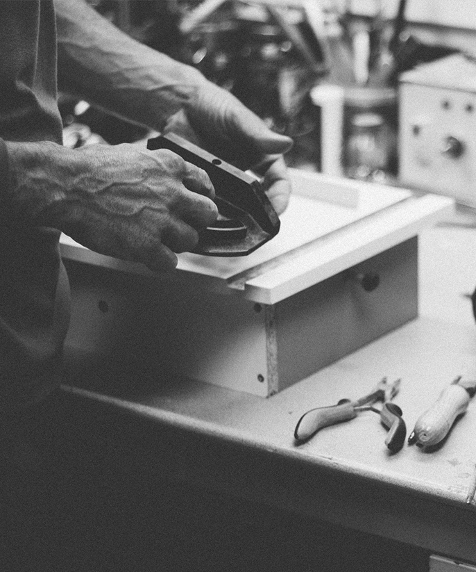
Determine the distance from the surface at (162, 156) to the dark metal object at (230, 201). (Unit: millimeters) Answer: The dark metal object at (230, 201) lies at a distance from the surface at (162, 156) of about 95 millimeters.
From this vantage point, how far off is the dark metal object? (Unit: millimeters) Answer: The dark metal object appears at a camera distance of 1162 millimeters.
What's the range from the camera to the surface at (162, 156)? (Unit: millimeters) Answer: The distance between the lens and the surface at (162, 156) is 1091 millimeters.
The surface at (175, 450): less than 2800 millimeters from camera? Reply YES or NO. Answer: YES
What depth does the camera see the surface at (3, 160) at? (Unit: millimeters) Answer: From the lens, the surface at (3, 160) is about 1014 millimeters away.
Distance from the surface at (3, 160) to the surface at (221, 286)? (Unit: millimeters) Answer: A straight line from the surface at (221, 286) to the surface at (3, 160) would be 234 millimeters long.
